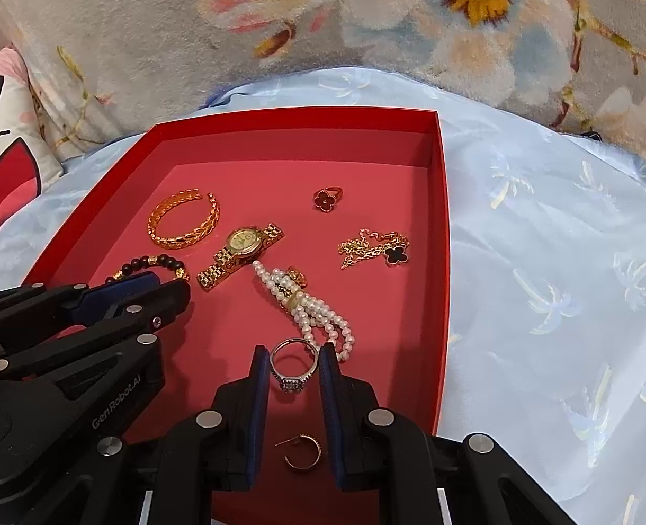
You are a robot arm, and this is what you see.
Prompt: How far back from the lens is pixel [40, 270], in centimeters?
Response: About 15.9 cm

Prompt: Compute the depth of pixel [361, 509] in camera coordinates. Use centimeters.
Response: About 10.7 cm

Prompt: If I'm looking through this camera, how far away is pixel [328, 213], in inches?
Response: About 8.5 in

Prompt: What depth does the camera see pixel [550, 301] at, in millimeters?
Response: About 162 mm

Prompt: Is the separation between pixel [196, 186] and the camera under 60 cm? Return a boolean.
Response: True

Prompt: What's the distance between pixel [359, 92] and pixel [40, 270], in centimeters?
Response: About 29.2 cm

